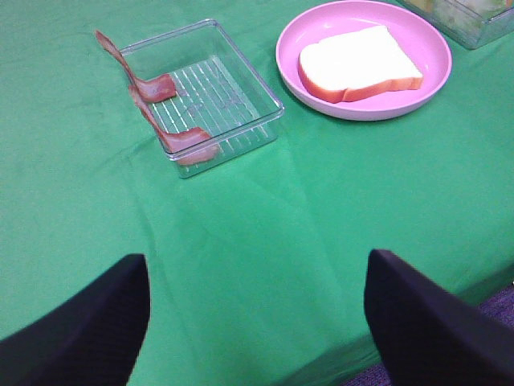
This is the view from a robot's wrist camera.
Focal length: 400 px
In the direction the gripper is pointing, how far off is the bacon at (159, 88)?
about 411 millimetres
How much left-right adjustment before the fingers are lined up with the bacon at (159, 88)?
116 millimetres left
